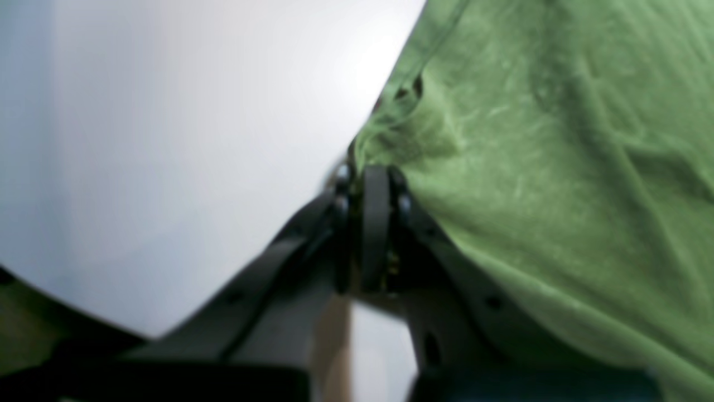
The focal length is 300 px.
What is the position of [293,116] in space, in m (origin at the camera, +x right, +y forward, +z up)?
(-0.030, 0.132, 0.038)

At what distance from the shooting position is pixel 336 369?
0.423ft

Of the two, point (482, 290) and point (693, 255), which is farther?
point (693, 255)

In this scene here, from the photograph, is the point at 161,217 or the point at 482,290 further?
the point at 161,217

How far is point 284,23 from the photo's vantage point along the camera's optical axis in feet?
0.44

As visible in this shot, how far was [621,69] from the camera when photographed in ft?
0.53

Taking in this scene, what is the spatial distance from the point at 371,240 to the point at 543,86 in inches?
4.85

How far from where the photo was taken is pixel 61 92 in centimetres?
11.9

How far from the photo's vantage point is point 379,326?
13.2 centimetres

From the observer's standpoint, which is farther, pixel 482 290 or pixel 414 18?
pixel 414 18

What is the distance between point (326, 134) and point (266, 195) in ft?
0.12

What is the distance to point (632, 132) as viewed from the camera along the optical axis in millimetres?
158

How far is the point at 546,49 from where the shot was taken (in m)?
0.15

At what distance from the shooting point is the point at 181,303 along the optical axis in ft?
0.40

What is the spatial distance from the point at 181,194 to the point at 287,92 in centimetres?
6.1

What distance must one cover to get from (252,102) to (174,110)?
3.1 cm

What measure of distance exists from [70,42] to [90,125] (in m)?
0.04

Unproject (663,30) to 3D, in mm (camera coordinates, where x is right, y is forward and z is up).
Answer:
(170, 167, 98)

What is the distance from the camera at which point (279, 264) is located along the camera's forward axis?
72 millimetres

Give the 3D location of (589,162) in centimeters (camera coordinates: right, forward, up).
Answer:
(11.3, 15.0, 2.1)

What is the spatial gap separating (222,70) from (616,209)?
19.9 centimetres
